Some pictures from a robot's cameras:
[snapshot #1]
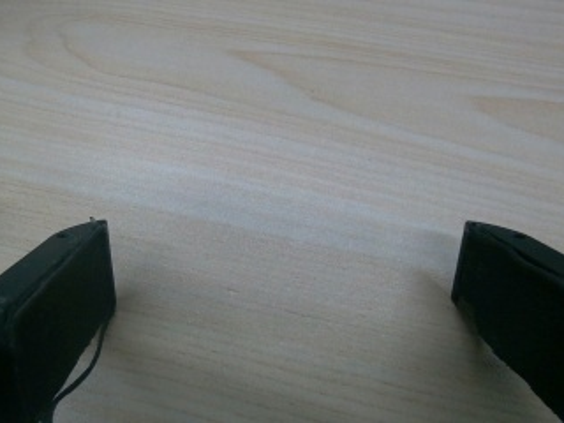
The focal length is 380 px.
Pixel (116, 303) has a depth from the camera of 0.095 metres.
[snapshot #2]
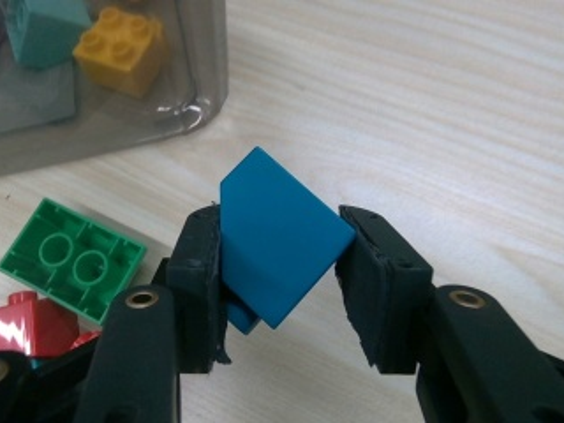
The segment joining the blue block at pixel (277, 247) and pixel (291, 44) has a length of 0.148 metres.
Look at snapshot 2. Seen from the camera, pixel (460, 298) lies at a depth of 0.073 metres.
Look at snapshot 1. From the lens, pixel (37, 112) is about 0.123 metres away.
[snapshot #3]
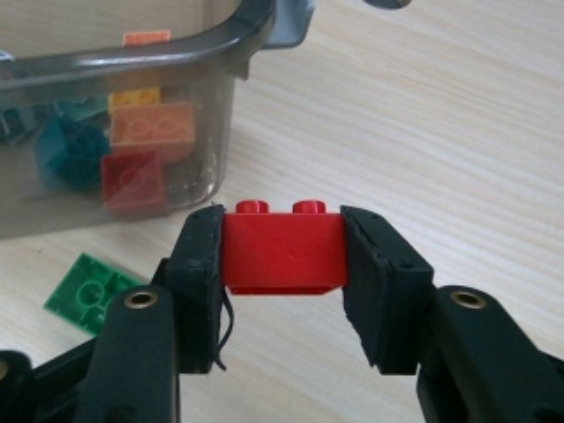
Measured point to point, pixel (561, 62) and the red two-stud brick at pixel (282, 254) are 0.340 metres apart.
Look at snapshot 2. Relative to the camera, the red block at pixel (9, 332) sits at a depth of 0.118 metres.
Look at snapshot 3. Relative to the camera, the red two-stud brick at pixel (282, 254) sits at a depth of 0.095 metres.
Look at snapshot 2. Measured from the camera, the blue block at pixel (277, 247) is 0.090 metres away.
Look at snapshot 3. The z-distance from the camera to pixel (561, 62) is 0.321 metres.
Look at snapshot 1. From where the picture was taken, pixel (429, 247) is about 0.110 metres away.
